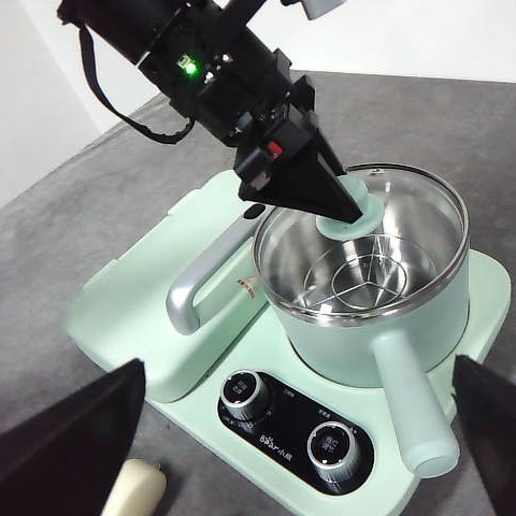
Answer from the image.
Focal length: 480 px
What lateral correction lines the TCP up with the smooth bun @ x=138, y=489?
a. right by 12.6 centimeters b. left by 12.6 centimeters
b.

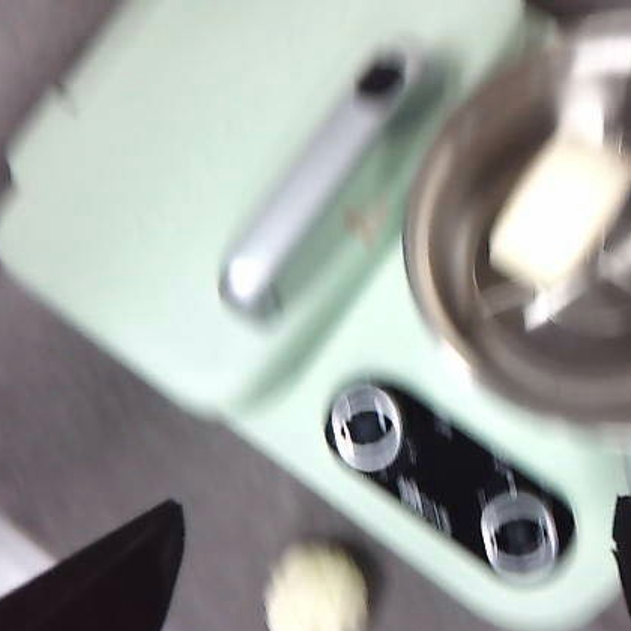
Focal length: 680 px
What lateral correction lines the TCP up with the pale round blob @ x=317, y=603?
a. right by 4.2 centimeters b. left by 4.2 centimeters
b.

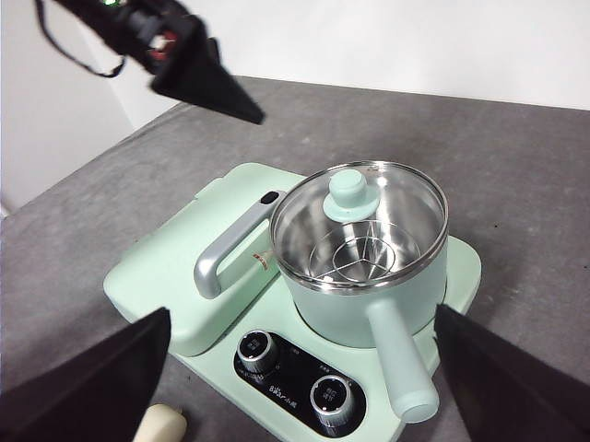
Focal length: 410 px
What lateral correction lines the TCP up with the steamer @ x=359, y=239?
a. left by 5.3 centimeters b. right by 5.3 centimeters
b.

